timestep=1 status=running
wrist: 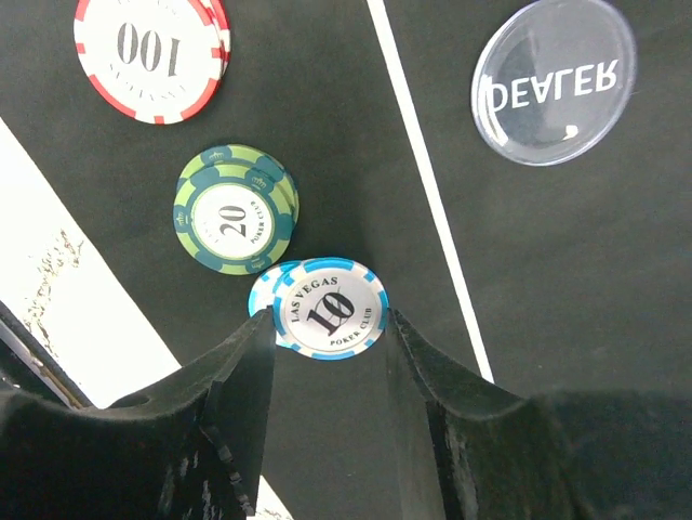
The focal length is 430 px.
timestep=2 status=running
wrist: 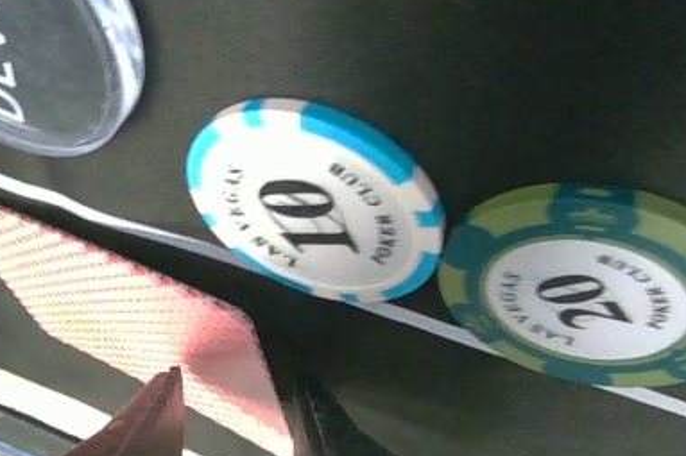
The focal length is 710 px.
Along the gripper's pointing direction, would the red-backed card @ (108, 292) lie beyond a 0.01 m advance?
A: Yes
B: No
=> A
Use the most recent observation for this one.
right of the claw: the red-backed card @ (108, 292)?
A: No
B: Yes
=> A
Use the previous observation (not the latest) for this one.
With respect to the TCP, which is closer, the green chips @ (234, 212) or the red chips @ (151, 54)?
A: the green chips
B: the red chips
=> A
